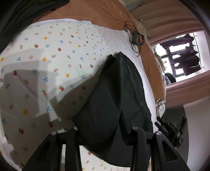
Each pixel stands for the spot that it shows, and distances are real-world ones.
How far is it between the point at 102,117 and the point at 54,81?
0.283ft

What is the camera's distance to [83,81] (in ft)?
0.471

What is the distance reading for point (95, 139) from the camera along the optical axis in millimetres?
78

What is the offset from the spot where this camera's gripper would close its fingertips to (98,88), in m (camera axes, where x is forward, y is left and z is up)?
(0.010, 0.012, 0.040)

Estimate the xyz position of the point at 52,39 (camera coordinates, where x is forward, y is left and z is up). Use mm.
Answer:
(100, 96, 94)

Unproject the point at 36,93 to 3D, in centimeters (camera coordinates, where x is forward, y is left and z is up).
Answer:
(7.6, 8.8, -0.2)

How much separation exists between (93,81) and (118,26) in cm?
53.3

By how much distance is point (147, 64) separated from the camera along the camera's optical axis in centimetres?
70.4

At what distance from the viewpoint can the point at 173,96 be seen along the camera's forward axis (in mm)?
1404

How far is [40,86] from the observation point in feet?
0.267

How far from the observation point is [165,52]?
1.727m

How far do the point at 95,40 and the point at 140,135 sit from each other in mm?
246

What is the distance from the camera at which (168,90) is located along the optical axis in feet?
4.565

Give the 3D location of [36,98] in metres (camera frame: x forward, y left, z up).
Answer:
(0.075, 0.087, -0.010)

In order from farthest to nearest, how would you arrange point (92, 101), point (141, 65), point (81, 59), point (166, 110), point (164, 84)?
point (166, 110), point (164, 84), point (141, 65), point (81, 59), point (92, 101)

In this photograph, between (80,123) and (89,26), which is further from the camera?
(89,26)

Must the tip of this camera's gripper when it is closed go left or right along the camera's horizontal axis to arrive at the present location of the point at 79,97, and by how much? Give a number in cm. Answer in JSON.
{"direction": "left", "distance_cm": 4.3}

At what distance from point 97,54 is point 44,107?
0.174 meters

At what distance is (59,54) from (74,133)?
0.121 meters

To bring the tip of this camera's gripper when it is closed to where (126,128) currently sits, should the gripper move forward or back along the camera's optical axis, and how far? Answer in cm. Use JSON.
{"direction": "back", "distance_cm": 5.0}

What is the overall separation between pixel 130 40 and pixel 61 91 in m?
0.660

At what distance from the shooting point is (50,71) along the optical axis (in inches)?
3.77

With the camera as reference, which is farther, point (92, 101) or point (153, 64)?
point (153, 64)

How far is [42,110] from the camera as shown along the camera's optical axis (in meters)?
0.077

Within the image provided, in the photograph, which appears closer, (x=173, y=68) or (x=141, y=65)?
(x=141, y=65)

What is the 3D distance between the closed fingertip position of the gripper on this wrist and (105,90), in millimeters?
37

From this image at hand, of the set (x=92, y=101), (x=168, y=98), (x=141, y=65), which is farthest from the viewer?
(x=168, y=98)
